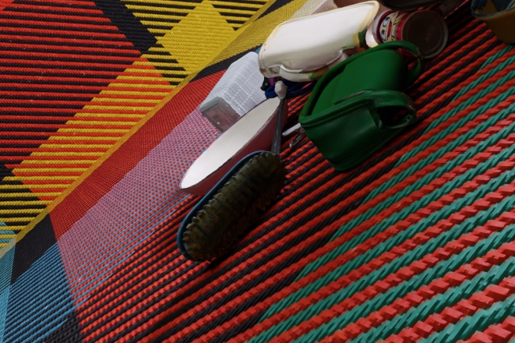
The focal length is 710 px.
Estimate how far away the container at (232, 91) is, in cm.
118.2
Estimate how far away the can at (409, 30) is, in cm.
82.9
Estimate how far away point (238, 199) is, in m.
0.74
